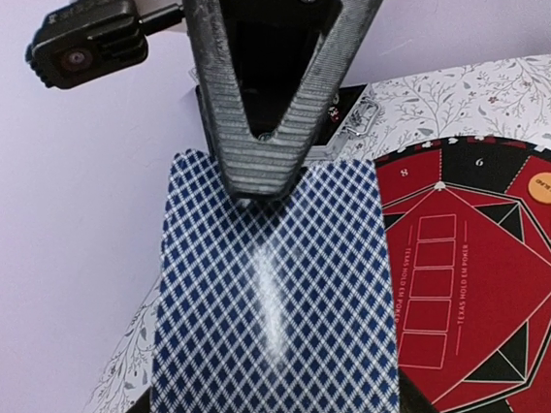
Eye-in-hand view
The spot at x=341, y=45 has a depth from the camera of 3.3 in.
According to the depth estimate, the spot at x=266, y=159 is 3.1 in from the camera.
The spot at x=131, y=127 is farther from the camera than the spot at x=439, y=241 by 8.8 in.
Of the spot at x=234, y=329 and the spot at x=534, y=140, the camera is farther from the spot at x=534, y=140.
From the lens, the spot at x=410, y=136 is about 19.5 in away.
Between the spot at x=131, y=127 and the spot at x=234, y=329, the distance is 23.1 in.
